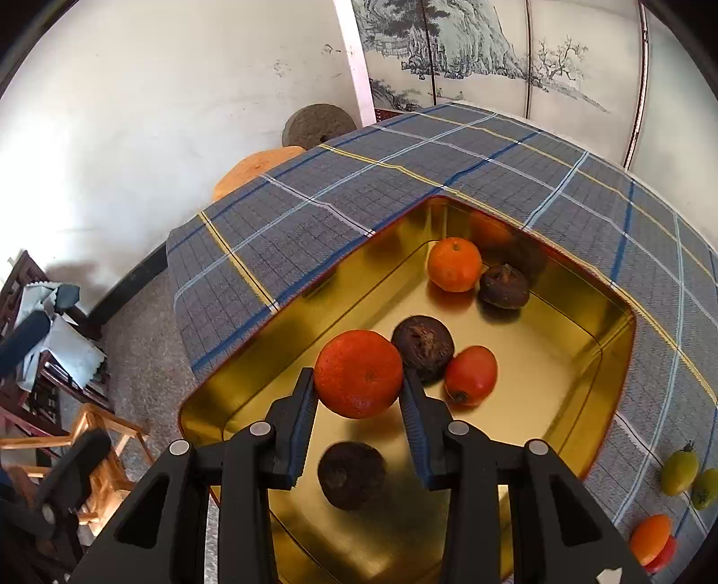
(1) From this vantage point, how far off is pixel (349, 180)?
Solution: 0.315 meters
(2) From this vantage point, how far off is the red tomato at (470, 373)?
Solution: 0.134 meters
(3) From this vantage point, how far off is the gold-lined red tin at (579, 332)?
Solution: 0.156 meters
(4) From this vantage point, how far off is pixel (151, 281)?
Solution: 1.365 meters
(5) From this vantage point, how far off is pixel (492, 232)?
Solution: 0.176 meters
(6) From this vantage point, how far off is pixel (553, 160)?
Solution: 0.296 meters
